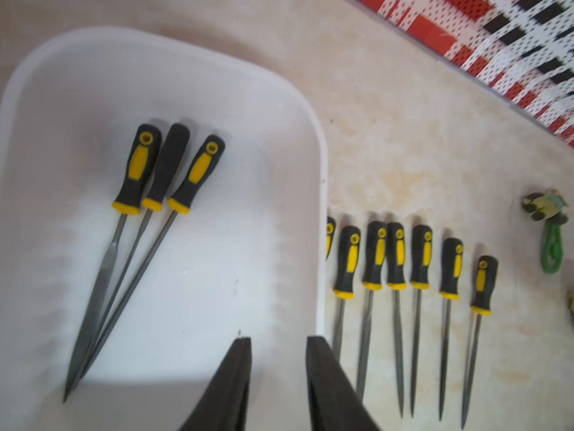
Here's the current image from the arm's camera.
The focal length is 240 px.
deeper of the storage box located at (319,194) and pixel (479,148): pixel (479,148)
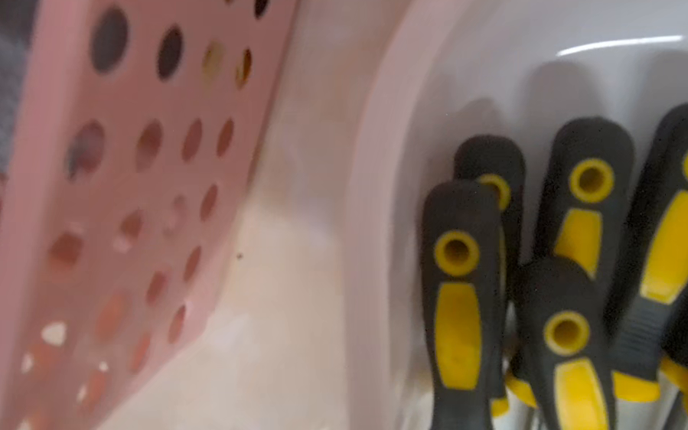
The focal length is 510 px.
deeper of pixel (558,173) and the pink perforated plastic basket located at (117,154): pixel (558,173)
